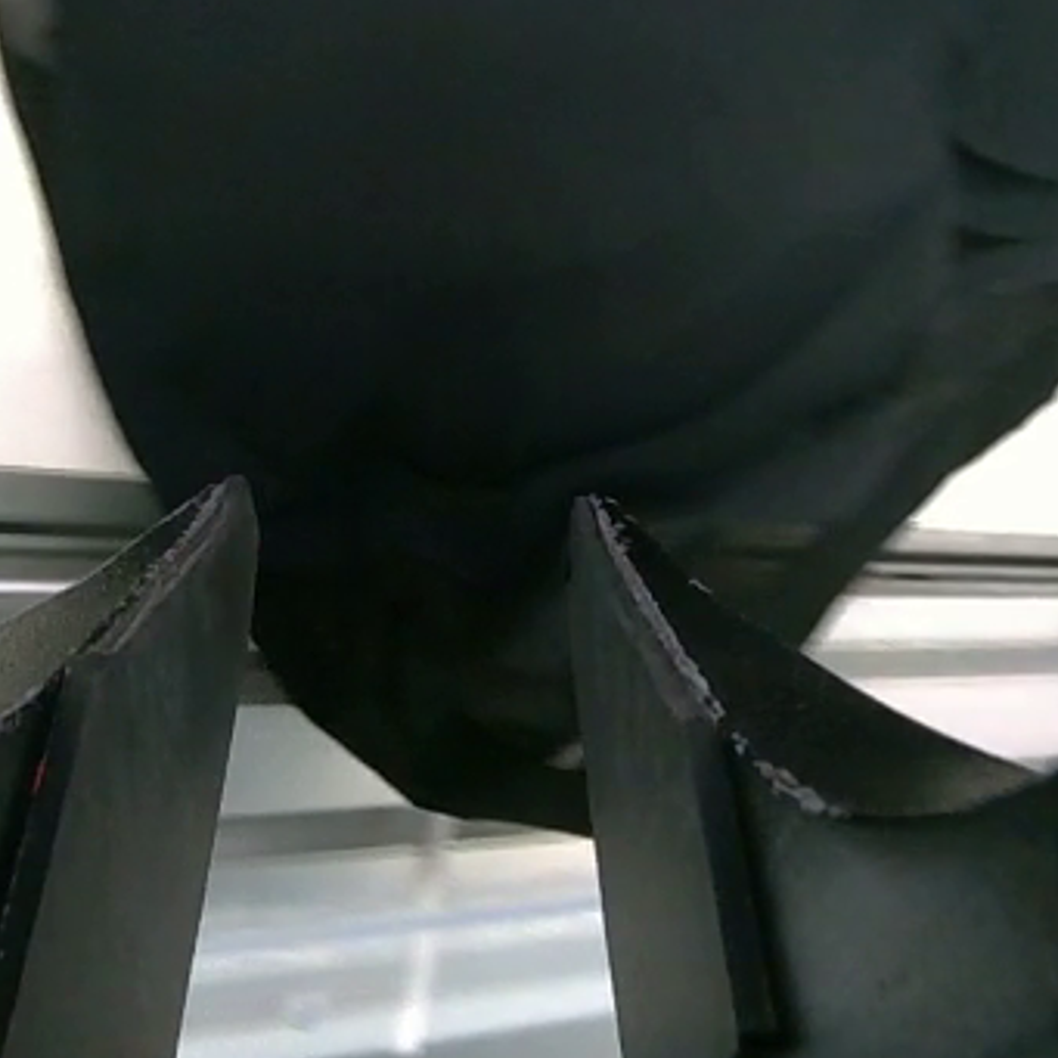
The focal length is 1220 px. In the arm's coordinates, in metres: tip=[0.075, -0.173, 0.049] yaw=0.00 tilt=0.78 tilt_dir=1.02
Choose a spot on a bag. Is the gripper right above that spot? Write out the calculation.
Bag: at (653, 72)
Where the gripper would land: (299, 433)
Offset right in the picture ≈ 0.054 m
Offset up in the picture ≈ 0.054 m
Picture right, in the arm's axes = (cos(yaw), sin(yaw)) = (cos(0.00), sin(0.00)) = (1.000, 0.000)
Picture up, in the arm's axes = (-sin(yaw), cos(yaw)) = (0.000, 1.000)
Move = offset right × picture right + offset up × picture up = 0.054 × (1.000, 0.000) + 0.054 × (0.000, 1.000) = (0.054, 0.054) m
New position = tip + move = (0.075, -0.173) + (0.054, 0.054) = (0.129, -0.119) m
Distance to move = √(0.054² + 0.054²) = 0.076 m
Lined up (within 0.02 m)? 0.076 ≥ 0.02, so no
